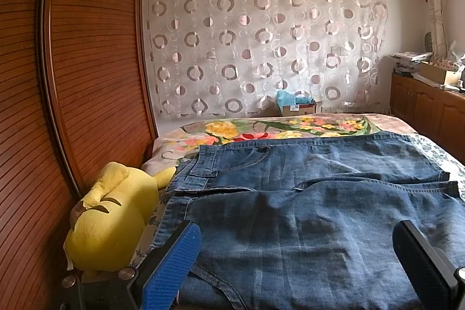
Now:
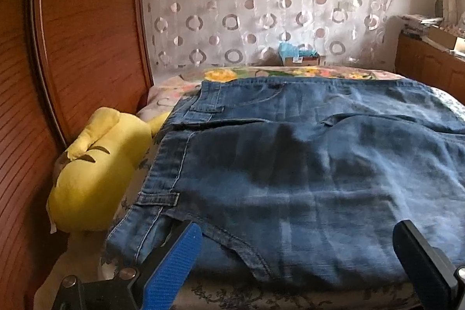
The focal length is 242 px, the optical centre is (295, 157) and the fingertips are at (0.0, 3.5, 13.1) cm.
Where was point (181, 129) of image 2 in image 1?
[182, 195]
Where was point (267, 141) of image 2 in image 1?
[248, 207]
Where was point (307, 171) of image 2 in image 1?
[278, 231]
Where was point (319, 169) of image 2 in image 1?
[288, 229]
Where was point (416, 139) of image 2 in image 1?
[378, 196]
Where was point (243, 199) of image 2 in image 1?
[228, 253]
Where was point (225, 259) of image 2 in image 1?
[214, 295]
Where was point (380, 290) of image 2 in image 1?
out of view
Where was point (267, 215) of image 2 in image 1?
[246, 265]
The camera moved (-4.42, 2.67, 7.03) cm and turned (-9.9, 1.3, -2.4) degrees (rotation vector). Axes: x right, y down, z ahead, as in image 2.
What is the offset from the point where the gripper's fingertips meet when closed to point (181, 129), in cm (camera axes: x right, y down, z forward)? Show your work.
Same point in image 1: (182, 195)
Lens distortion: too large to triangulate
Depth by eye ~ 28.6 cm
Right of the camera ~ -14.8 cm
Down from the camera ~ -3.6 cm
From the fingertips = (right, down, depth) - fingertips = (-14.8, -3.6, 28.6) - (0.0, 3.5, 13.1) = (-14.8, -7.1, 15.5) cm
Between the fingers? no
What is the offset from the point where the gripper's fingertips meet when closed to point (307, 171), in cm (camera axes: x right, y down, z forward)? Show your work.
Same point in image 1: (278, 231)
Lens distortion: small
Without the rotation = (278, 231) rotated by (9.9, -1.3, 2.4) degrees = (271, 186)
Disparity in x = 271 - 307 = -36 px
Pixels from centre = 271 - 295 = -24 px
Depth = (focal length * move right - pixels from centre * move ahead) / disparity = (242 * (-4.42) - (-24) * 7.03) / (-36) = (-1069.64 - (-168.72)) / (-36) = -900.92 / (-36) = 25.0 cm
Right of the camera = (x - centre x) * depth / focal length = (307 - 295) * 25.0 / 242 = 1.2 cm
Down from the camera = (y - centre y) * depth / focal length = (171 - 157) * 25.0 / 242 = 1.4 cm
From the fingertips = (right, down, depth) - fingertips = (1.2, 1.4, 25.0) - (0.0, 3.5, 13.1) = (1.2, -2.1, 11.9) cm
Between the fingers? no
